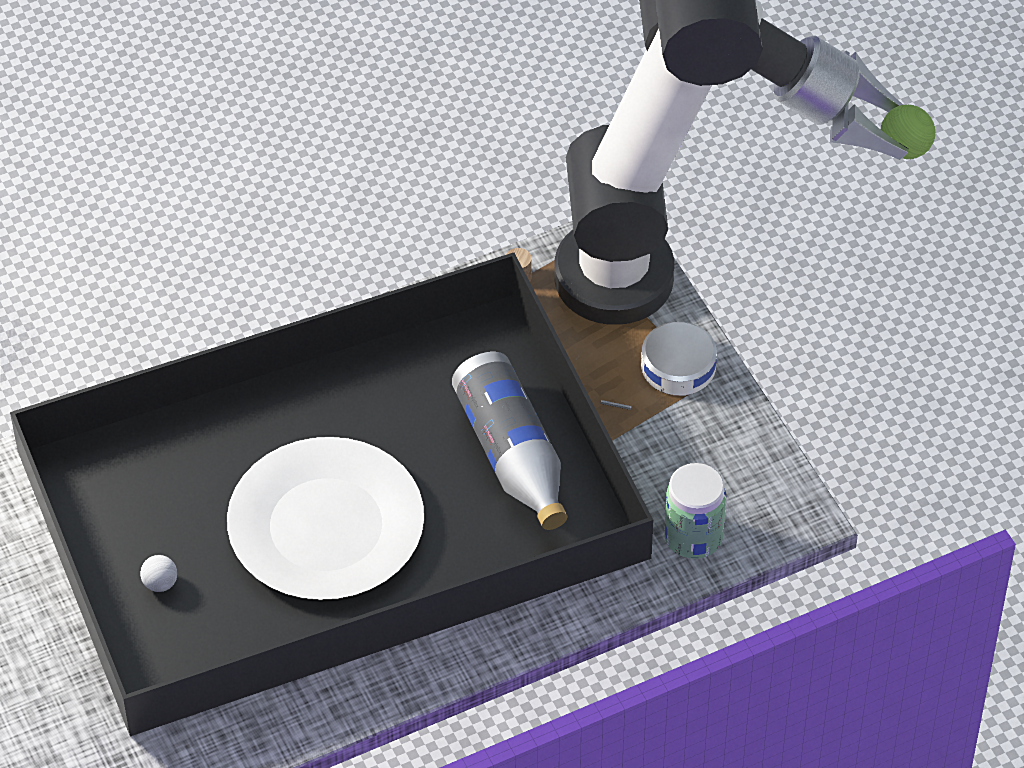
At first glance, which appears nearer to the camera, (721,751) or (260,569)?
(721,751)

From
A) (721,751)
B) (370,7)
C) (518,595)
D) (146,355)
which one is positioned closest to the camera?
(721,751)

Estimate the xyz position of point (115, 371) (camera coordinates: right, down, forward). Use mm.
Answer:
(-575, -18, 5109)

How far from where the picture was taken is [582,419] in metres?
3.934

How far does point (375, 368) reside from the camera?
4.006 m

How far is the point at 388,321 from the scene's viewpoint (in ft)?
13.174

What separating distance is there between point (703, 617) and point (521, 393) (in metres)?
1.023

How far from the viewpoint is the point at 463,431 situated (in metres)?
3.953

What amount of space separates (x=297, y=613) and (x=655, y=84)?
68.9cm

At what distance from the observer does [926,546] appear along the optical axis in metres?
4.920

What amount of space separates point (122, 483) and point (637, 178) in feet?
2.178

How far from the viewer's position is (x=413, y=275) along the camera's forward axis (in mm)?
5213

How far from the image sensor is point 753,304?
16.989 feet

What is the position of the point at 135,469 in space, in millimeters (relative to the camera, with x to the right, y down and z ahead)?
(-420, 95, 3923)

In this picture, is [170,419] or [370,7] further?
[370,7]

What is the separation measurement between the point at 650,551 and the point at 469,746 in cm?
96.3

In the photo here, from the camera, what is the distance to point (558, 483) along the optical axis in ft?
12.662

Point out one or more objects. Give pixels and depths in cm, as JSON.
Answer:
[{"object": "jar", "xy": [695, 511], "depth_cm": 377.8}, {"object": "can", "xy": [679, 358], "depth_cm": 397.3}]
